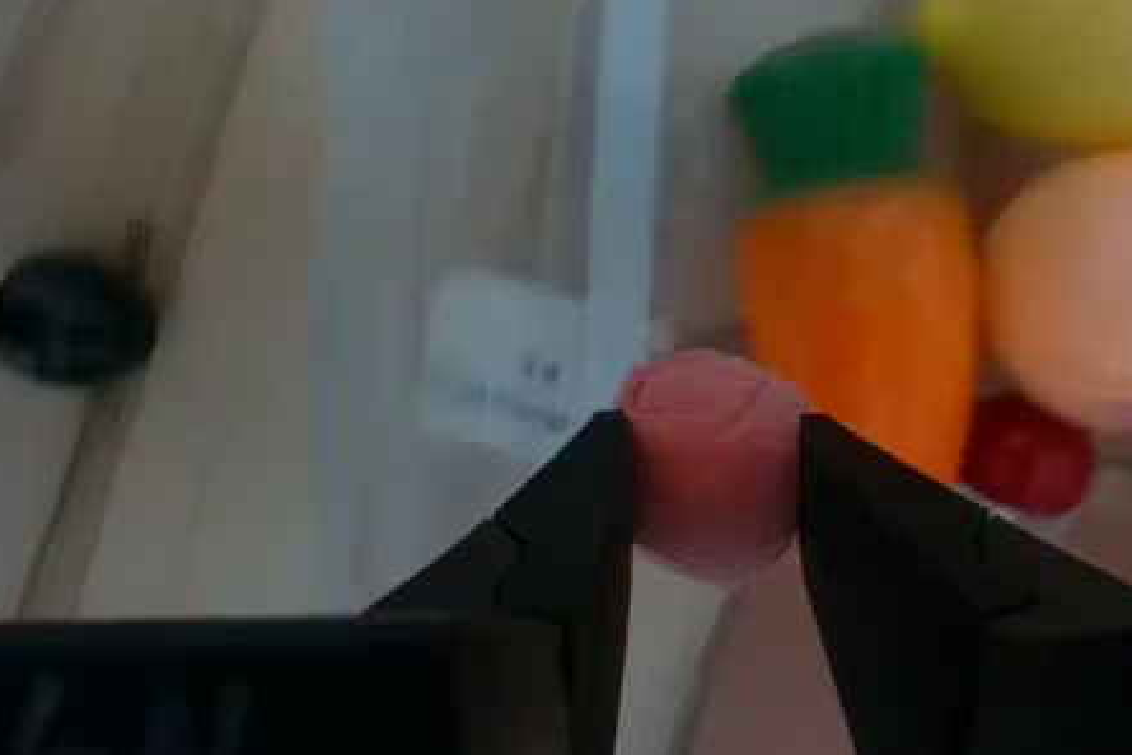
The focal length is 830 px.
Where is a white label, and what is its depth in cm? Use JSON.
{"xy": [499, 385], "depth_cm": 16.9}
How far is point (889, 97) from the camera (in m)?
0.128
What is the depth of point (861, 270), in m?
0.129
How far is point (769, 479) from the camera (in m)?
0.100
